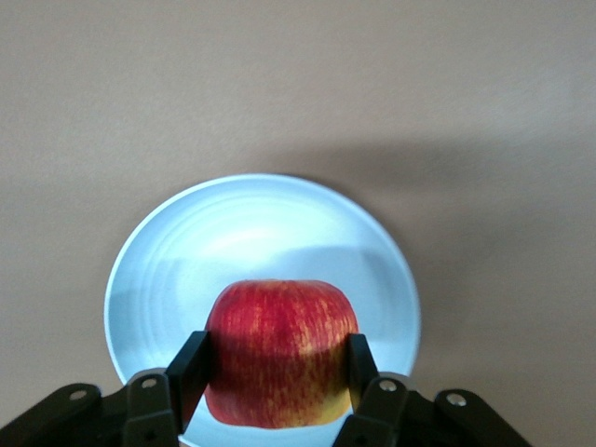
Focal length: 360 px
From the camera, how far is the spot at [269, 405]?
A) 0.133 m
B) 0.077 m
A
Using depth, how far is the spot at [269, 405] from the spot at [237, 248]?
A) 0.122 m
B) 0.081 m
A
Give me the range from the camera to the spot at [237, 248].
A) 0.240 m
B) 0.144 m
A
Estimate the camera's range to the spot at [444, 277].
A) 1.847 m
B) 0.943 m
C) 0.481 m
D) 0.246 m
D
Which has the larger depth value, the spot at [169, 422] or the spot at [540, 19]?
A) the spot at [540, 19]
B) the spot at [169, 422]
A
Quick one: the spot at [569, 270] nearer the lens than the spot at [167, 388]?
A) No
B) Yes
A
